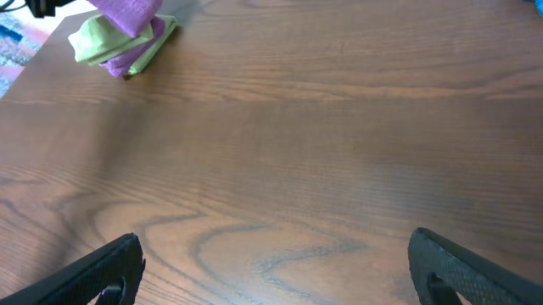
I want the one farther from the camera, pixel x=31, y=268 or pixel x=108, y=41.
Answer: pixel x=108, y=41
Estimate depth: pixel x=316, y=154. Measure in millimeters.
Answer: roughly 338 millimetres
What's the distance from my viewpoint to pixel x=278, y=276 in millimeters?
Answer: roughly 288 millimetres
